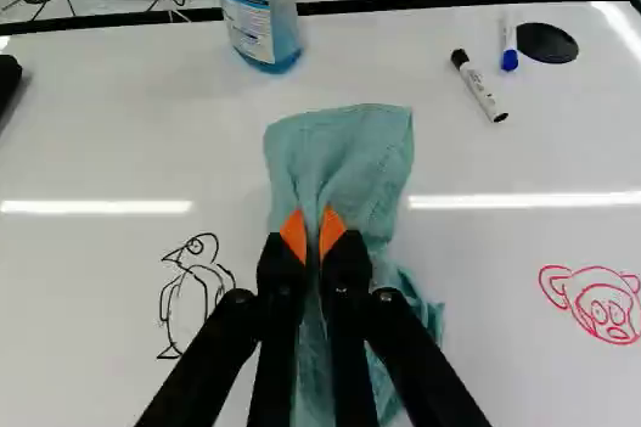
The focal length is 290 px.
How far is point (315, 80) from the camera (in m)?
0.39
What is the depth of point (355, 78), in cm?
39.0
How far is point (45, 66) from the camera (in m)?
0.43
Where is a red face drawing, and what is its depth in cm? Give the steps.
Pixel: (600, 296)
Opposite edges: (590, 334), (592, 267)
Apparent size = sqrt((592 - 590)^2 + (334 - 267)^2) = 67 px
Actual size ≈ 5.8 cm
Distance from the camera = focal length * actual size / apparent size = 290 * 5.8 / 67 = 25.1 cm
